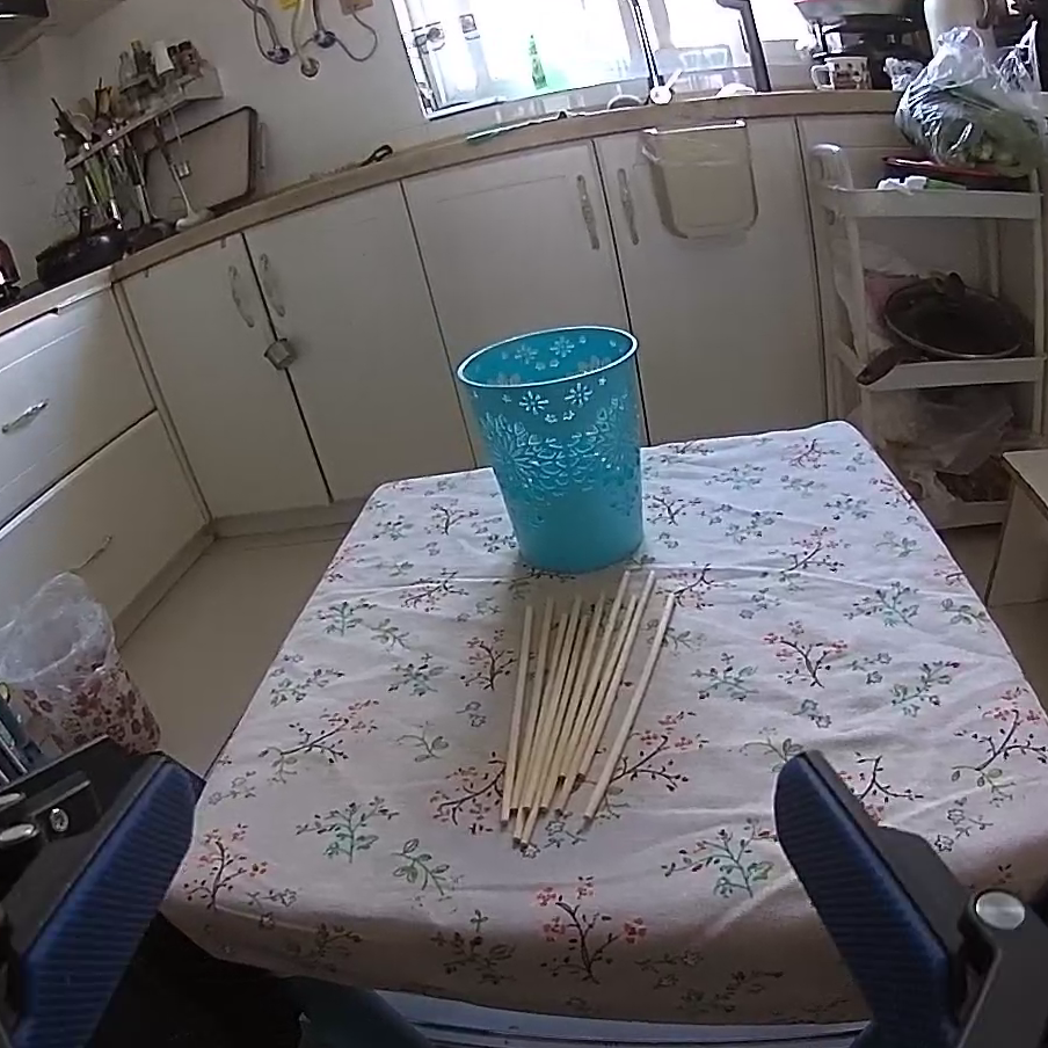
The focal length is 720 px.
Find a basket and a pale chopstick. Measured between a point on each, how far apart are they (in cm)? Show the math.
Basket: at (551, 398), depth ≈ 45.0 cm
Pale chopstick: at (641, 686), depth ≈ 41.1 cm
Offset in the image plane ≈ 18.6 cm
Depth offset = 45.0 - 41.1 = 3.9 cm
Straight-line distance = √(offset in the image plane² + depth offset²) = √(18.6² + 3.9²) = 19.0 cm
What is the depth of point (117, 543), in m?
1.431
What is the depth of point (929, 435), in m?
1.015
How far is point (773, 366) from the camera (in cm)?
122.9
